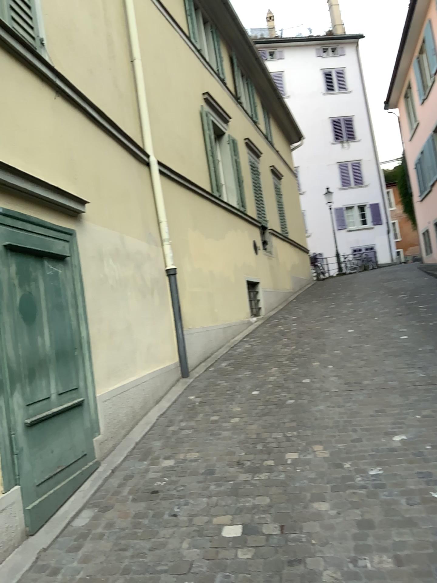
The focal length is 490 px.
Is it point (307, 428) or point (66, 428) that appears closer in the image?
point (66, 428)

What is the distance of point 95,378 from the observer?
3.93 metres

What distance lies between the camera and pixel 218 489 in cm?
309

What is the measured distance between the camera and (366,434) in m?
3.65

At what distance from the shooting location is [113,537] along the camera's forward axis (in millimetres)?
2721

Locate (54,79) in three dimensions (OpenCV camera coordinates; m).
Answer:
(-1.34, -1.71, 3.96)

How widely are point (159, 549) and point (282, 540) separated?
0.65 meters

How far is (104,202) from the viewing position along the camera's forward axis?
183 inches

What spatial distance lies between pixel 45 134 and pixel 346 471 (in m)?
3.20

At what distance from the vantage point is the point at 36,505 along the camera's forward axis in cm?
289

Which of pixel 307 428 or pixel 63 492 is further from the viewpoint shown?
pixel 307 428

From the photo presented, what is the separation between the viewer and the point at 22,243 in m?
3.17

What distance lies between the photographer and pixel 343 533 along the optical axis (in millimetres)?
2467

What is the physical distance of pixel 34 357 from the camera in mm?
3104

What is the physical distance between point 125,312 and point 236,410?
1428 millimetres

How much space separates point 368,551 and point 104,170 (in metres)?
3.90

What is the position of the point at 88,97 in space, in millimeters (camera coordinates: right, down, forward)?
(-1289, -1892, 4809)

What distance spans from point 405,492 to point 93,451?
221 cm

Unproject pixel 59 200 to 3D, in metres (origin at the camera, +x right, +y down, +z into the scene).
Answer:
(-1.21, -0.68, 3.69)

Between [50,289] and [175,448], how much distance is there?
158 cm
